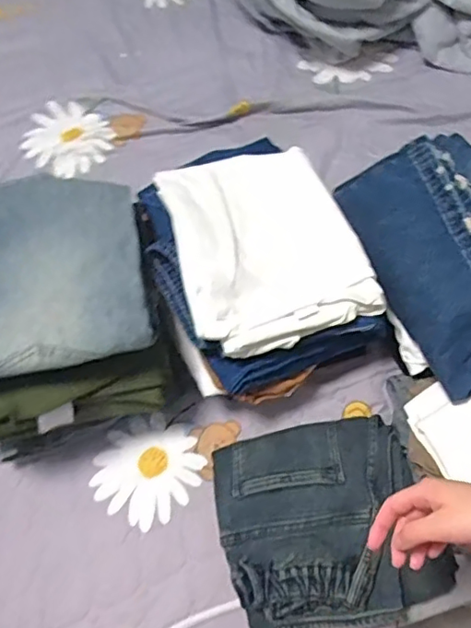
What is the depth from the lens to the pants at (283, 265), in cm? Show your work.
Edges: (239, 155), (292, 347)
True size across the line of sight ≈ 25.3 cm
Apparent size = sqrt((292 - 239)^2 + (347 - 155)^2) = 199 px
Focal length ≈ 570 px
Depth = focal length * true size / apparent size = 570 * 25.3 / 199 = 72.5 cm
